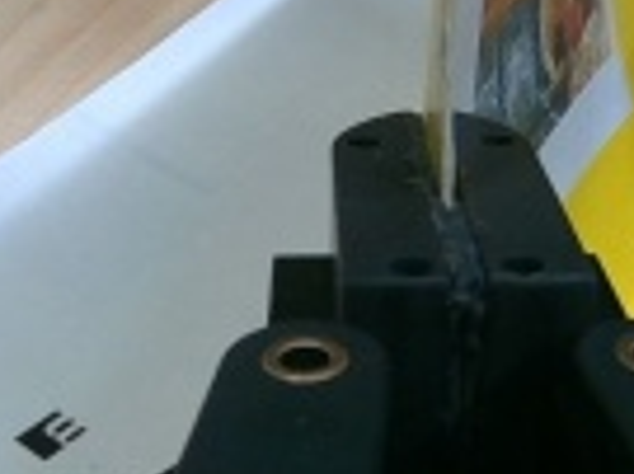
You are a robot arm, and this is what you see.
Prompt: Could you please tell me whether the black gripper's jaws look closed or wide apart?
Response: The jaws look closed, with only a narrow seam between them.

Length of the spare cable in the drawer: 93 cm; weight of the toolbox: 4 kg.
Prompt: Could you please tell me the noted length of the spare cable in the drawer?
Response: 93 cm

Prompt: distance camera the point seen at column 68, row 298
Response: 0.241 m

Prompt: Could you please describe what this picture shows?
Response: A black gripper with holes in it is seen close up, with a thin pale strip at its tip, above a whitish surface with a small black marking, with a wood-toned area and a colourful yellow-edged item in the background.

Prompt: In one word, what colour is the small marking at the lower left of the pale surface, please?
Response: Black

